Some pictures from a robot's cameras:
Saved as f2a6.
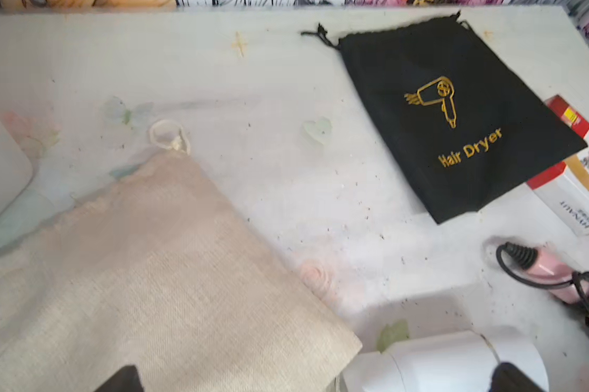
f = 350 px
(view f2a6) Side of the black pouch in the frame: right.
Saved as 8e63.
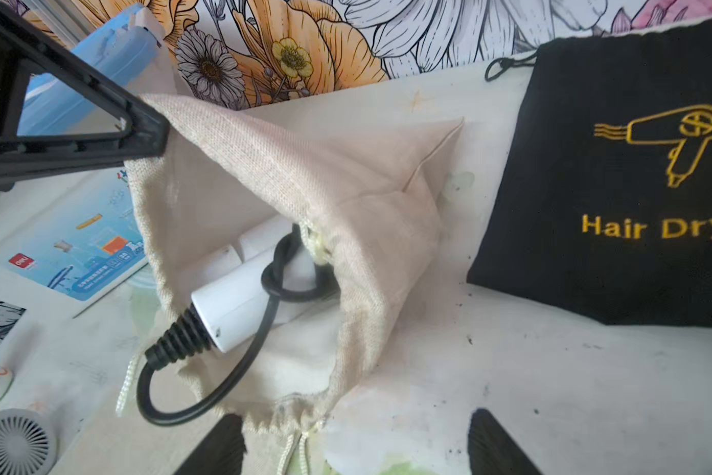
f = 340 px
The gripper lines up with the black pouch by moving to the right.
